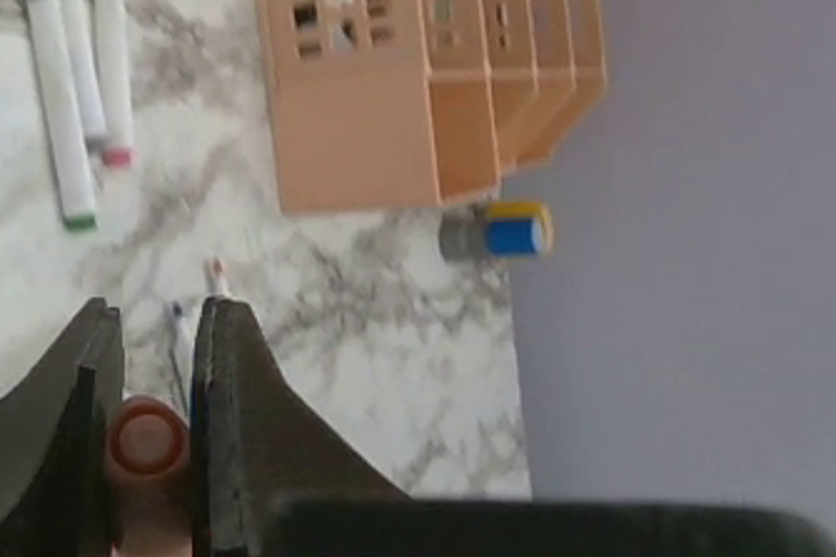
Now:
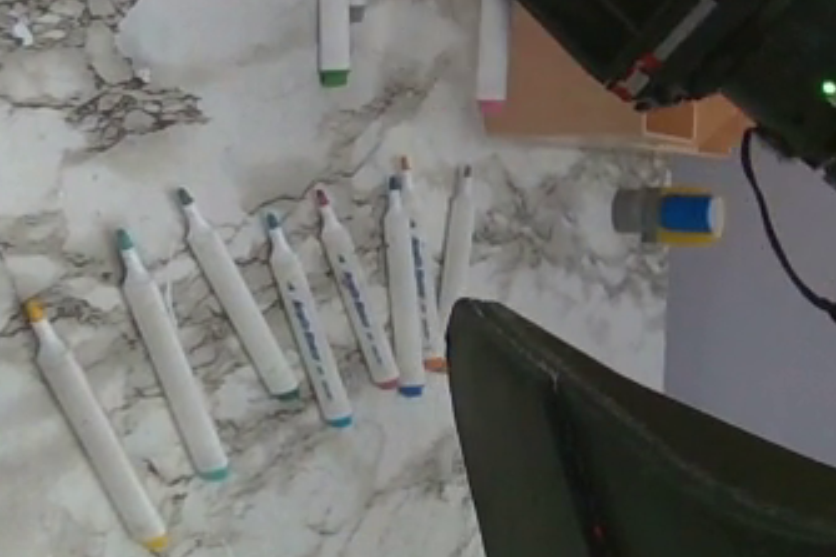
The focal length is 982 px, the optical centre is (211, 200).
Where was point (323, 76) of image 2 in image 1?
[67, 223]
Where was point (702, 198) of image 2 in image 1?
[525, 219]
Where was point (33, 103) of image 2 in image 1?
out of view
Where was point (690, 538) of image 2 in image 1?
on the gripper
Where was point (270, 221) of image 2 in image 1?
hidden
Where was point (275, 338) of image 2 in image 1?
hidden
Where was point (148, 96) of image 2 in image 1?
out of view
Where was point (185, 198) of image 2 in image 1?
out of view
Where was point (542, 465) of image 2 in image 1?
on the gripper
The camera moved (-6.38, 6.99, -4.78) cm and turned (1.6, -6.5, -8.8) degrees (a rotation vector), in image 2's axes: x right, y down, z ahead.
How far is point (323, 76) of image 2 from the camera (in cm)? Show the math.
Match in image 1: (67, 223)
Lens distortion: small
Without the rotation = (67, 223) rotated by (-1.6, 6.5, 8.8) degrees = (175, 236)
Shift in y = 236 − 76 = 160 px
Pixels from centre = 236 − 200 = 36 px
Depth = (focal length × move down − pixels from centre × move ahead) / shift = (982 × 6.99 − 36 × (-4.78)) / 160 = (6864.18 − (-172.08)) / 160 = 7036.26 / 160 = 44.0 cm
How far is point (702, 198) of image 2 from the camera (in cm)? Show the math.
Match in image 1: (525, 219)
Lens distortion: small
Without the rotation = (525, 219) rotated by (-1.6, 6.5, 8.8) degrees = (644, 307)
Shift in y = 307 − 198 = 109 px
Pixels from centre = 307 − 200 = 107 px
Depth = (focal length × move down − pixels from centre × move ahead) / shift = (982 × 6.99 − 107 × (-4.78)) / 109 = (6864.18 − (-511.46)) / 109 = 7375.64 / 109 = 67.7 cm
